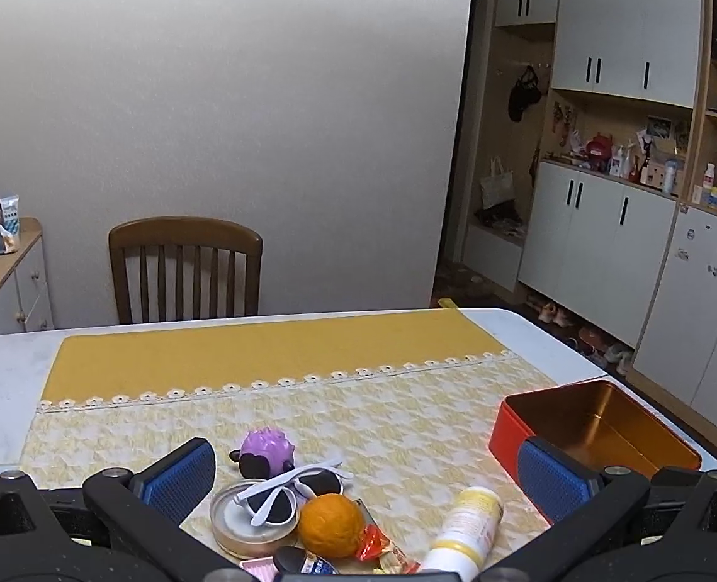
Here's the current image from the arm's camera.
[INFO] greater camera distance (pixel (27, 124), pixel (690, 120)): Pixel (690, 120).
[INFO] sensor-to-pixel (423, 29) distance: 1.34 m.
[INFO] pixel (240, 177) camera range: 1.30 m.
[INFO] pixel (335, 202) z-depth: 1.45 m.
[INFO] pixel (335, 202)–pixel (690, 120) distance: 1.95 m.
